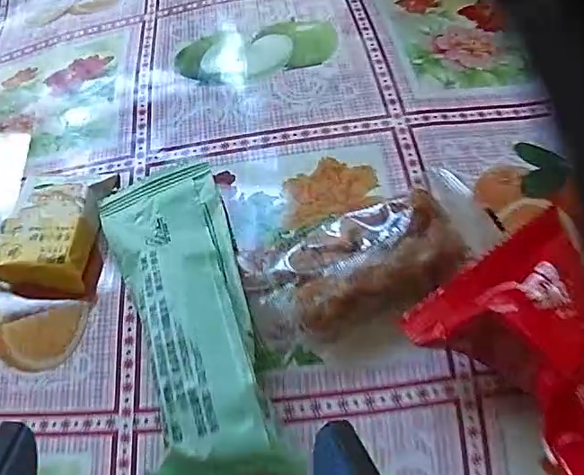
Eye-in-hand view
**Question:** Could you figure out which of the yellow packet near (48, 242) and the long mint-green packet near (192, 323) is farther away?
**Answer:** The yellow packet is the more distant one.

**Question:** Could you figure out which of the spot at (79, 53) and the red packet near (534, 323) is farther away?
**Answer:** The spot at (79, 53) is the more distant one.

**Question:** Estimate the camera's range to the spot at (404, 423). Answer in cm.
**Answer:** Looks like 16.8 cm.

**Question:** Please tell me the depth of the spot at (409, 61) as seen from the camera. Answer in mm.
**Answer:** I'd estimate 256 mm.

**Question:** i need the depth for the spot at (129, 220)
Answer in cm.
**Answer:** Looks like 20.7 cm.

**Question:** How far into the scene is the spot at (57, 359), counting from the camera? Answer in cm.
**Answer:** Around 19.0 cm.

